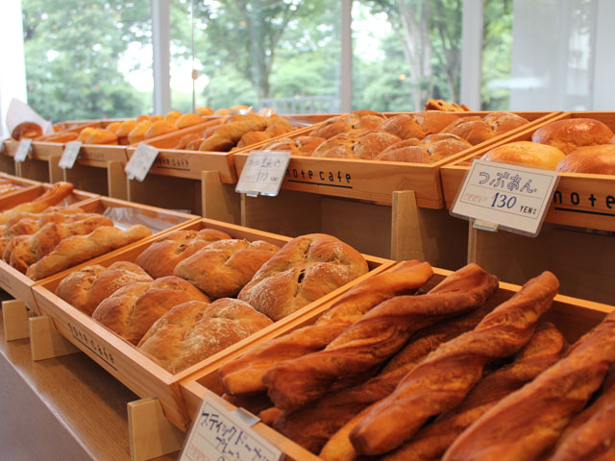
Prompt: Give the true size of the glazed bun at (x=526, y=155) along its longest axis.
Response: approx. 3.4 inches

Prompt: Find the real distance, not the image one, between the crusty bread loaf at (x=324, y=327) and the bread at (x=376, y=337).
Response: approx. 2.7 inches

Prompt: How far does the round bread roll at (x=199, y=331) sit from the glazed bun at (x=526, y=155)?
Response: approx. 15.7 inches

